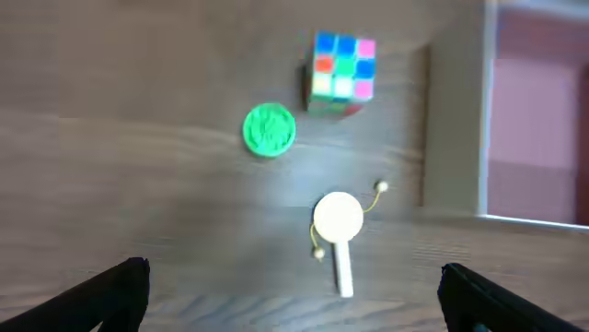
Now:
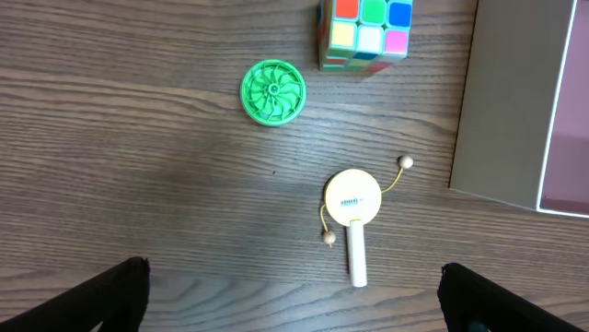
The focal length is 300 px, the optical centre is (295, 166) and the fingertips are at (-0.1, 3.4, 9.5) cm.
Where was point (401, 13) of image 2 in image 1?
[366, 68]
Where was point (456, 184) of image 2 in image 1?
[426, 204]
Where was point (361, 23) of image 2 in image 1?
[336, 76]
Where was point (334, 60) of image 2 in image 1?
[317, 104]
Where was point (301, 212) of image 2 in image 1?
[293, 231]
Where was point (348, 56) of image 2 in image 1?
[327, 101]
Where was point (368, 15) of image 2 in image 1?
[341, 69]
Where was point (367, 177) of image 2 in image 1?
[350, 198]
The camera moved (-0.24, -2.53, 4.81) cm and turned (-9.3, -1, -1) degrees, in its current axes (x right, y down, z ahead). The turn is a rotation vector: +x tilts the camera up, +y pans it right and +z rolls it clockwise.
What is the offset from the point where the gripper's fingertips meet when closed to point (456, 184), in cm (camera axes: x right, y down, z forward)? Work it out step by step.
Match in image 1: (426, 204)
Lens distortion: small
Without the rotation = (426, 204) rotated by (9.3, 1, 1) degrees = (431, 158)
Shift in y = 158 - 184 = -26 px
Pixels from centre = 158 - 166 = -8 px
Depth = (focal length · move down - pixels from centre · move ahead) / shift = (300 · (-2.53) - (-8) · 4.81) / (-26) = (-759 - (-38.48)) / (-26) = -720.52 / (-26) = 27.7 cm
Right of the camera = (x - centre x) · depth / focal length = (456 - 295) · 27.7 / 300 = 14.9 cm
Down from the camera = (y - centre y) · depth / focal length = (184 - 166) · 27.7 / 300 = 1.7 cm
Offset = (right, down, depth) - fingertips = (14.9, 1.7, 27.7) - (-0.1, 3.4, 9.5) = (15.0, -1.7, 18.2) cm
Between the fingers? no
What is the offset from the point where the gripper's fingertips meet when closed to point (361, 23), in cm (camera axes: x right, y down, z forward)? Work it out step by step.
Match in image 1: (336, 76)
Lens distortion: small
Without the rotation = (336, 76) rotated by (9.3, 1, 1) degrees = (346, 20)
Shift in x = 346 - 361 = -15 px
Pixels from centre = 346 - 295 = 51 px
Depth = (focal length · move right - pixels from centre · move ahead) / shift = (300 · (-0.24) - 51 · 4.81) / (-15) = (-72 - 245.31) / (-15) = -317.31 / (-15) = 21.2 cm
Right of the camera = (x - centre x) · depth / focal length = (361 - 295) · 21.2 / 300 = 4.7 cm
Down from the camera = (y - centre y) · depth / focal length = (23 - 166) · 21.2 / 300 = -10.1 cm
Offset = (right, down, depth) - fingertips = (4.7, -10.1, 21.2) - (-0.1, 3.4, 9.5) = (4.8, -13.5, 11.7) cm
Between the fingers? no
